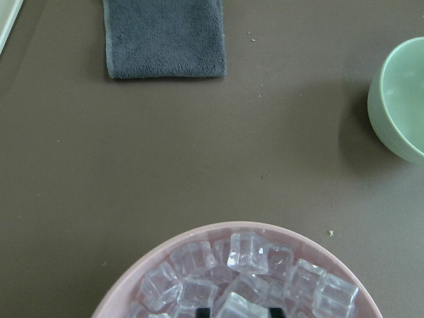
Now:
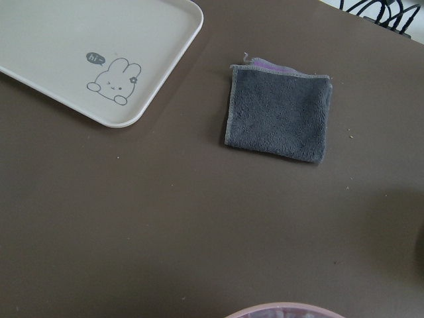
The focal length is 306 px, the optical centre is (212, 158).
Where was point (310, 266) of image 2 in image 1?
[236, 188]
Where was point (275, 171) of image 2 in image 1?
[177, 96]
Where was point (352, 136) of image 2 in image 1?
[254, 39]
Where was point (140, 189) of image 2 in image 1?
[16, 155]
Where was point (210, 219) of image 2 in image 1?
[113, 168]
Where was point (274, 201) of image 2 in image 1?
[183, 128]
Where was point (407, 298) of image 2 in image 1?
[340, 192]
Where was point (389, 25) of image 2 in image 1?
out of view
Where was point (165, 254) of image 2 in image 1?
[67, 221]
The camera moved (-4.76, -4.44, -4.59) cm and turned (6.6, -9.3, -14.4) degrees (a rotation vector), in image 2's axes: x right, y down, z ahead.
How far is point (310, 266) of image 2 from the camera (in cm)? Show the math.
In image 1: (236, 188)
Lens distortion: small
With the camera's turn undone = (236, 188) rotated by (-6.6, 9.3, 14.4) degrees = (274, 237)
Shift in x = 274 − 310 = -36 px
Pixels from centre = 274 − 212 = 62 px
Depth = (focal length × move right − pixels from centre × move ahead) ÷ shift = (306 × (-4.76) − 62 × (-4.59)) ÷ (-36) = (-1456.56 − (-284.58)) ÷ (-36) = -1171.98 ÷ (-36) = 32.6 cm
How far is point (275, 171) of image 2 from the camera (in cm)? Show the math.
In image 1: (177, 96)
Lens distortion: small
With the camera's turn undone = (177, 96) rotated by (-6.6, 9.3, 14.4) degrees = (238, 131)
Shift in y = 131 − 171 = -40 px
Pixels from centre = 131 − 158 = -27 px
Depth = (focal length × move down − pixels from centre × move ahead) ÷ shift = (306 × (-4.44) − (-27) × (-4.59)) ÷ (-40) = (-1358.64 − 123.93) ÷ (-40) = -1482.57 ÷ (-40) = 37.1 cm
